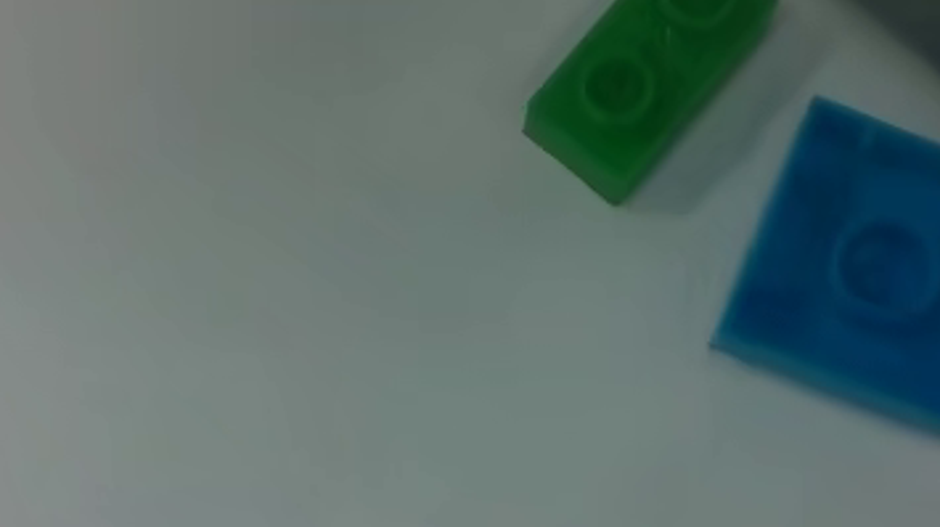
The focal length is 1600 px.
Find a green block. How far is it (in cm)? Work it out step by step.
Pixel: (650, 62)
Edges: (598, 19), (709, 110)
Span in pixels = sqrt((709 - 598)**2 + (110 - 19)**2) = 144 px
True span ~ 1.8 cm
Distance = focal length * true span / span in pixels = 1600 * 1.8 / 144 = 20.0 cm
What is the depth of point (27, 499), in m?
0.201
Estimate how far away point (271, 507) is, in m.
0.201
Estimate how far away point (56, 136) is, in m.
0.209
